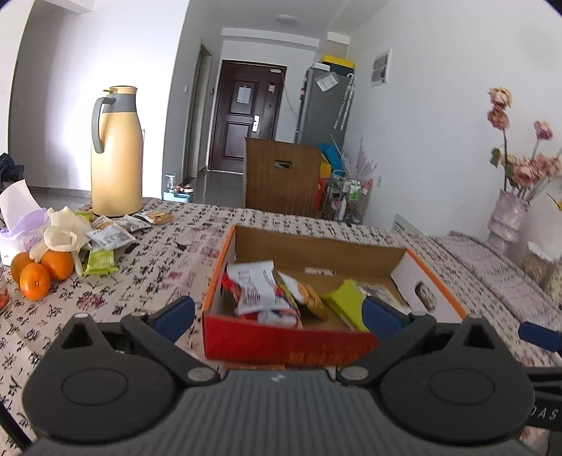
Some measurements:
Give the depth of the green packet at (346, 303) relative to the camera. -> 349 millimeters.
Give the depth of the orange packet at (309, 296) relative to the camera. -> 339 millimeters.
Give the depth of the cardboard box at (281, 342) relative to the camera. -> 240 millimeters.
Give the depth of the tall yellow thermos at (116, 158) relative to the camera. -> 497 millimeters.
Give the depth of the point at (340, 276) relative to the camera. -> 470 millimeters.
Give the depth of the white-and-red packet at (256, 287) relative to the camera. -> 312 millimeters.
